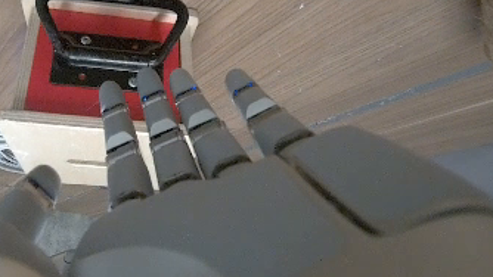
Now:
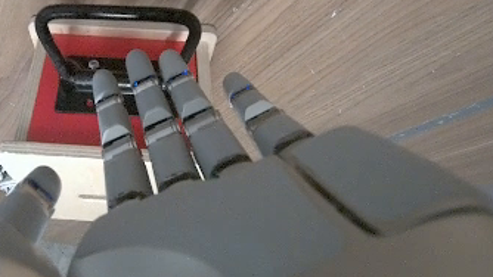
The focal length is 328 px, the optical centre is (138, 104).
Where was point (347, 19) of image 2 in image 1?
[312, 12]
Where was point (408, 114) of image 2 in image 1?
[355, 95]
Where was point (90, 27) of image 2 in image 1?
[83, 4]
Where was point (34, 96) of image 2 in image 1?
[29, 68]
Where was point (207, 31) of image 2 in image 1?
[191, 15]
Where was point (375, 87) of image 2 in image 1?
[331, 71]
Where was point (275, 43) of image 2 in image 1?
[249, 28]
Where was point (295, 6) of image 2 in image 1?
out of view
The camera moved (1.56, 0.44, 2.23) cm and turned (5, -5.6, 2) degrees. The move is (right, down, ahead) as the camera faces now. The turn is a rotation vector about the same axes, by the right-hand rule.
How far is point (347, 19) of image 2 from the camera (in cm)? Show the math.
Same point in image 1: (312, 12)
Lens distortion: small, but non-square pixels can throw off triangulation
Estimated depth ≈ 24.4 cm
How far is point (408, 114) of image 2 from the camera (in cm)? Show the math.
Same point in image 1: (355, 95)
Lens distortion: small
Corrected for the turn = (355, 95) rotated by (-5, 5.6, -2) degrees = (405, 115)
Parallax in x = 405 - 408 = -3 px, too small to triangulate
Estimated depth ≈ 34.2 cm
